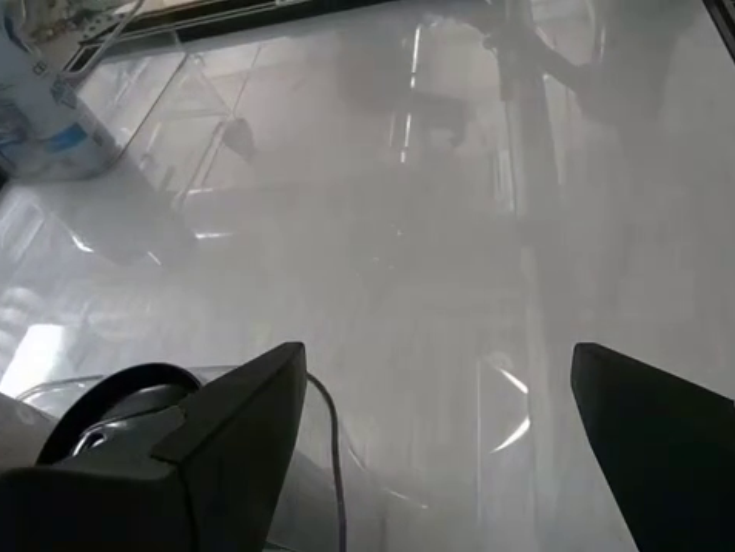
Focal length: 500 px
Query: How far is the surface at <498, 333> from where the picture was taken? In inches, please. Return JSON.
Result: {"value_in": 12}
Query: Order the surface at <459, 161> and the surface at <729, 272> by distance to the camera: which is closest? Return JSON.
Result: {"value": "surface at <729, 272>"}
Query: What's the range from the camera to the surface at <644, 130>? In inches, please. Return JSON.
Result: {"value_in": 14}
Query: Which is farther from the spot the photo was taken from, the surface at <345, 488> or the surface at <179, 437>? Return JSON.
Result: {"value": "surface at <345, 488>"}
